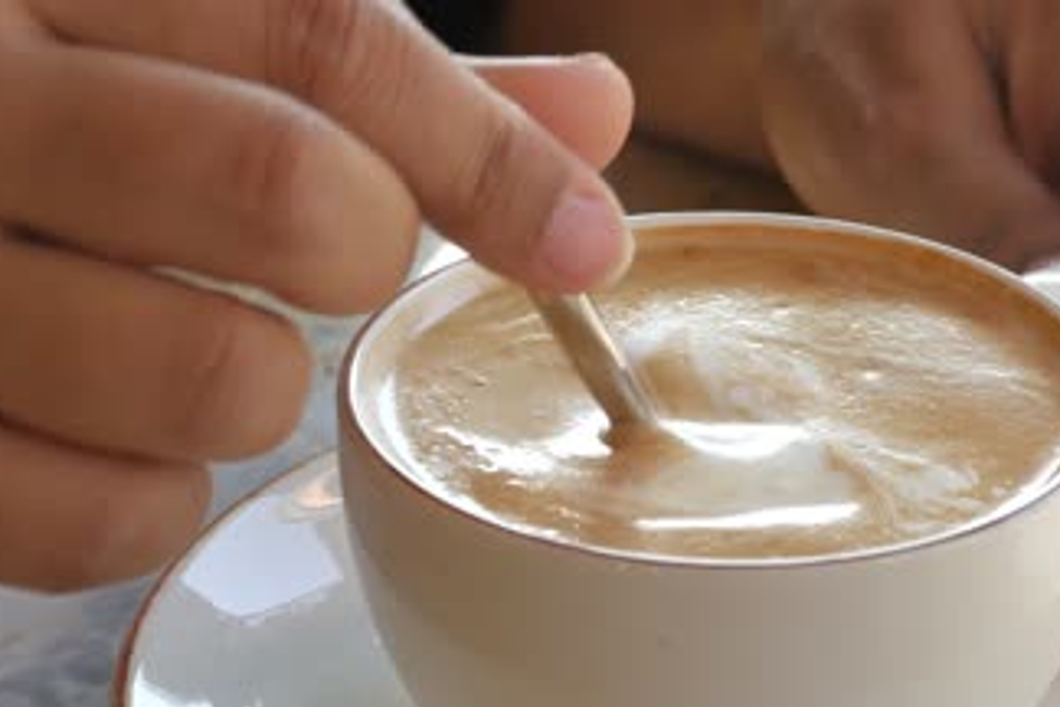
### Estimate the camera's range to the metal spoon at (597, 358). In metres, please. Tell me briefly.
From the viewpoint of this photo, the metal spoon at (597, 358) is 0.353 metres away.

